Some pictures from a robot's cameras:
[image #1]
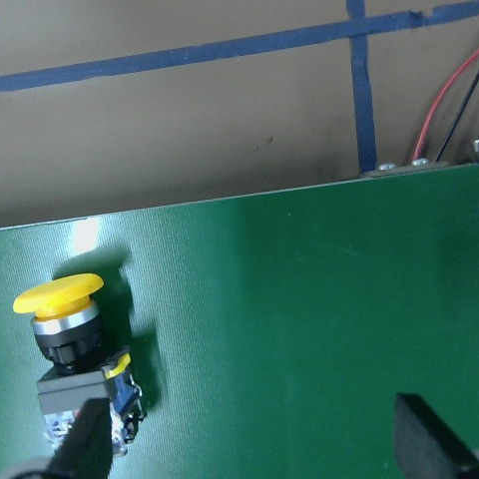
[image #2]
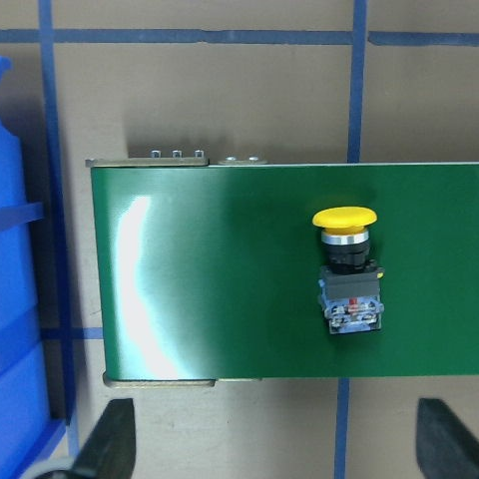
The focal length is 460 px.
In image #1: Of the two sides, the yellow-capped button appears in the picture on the left.
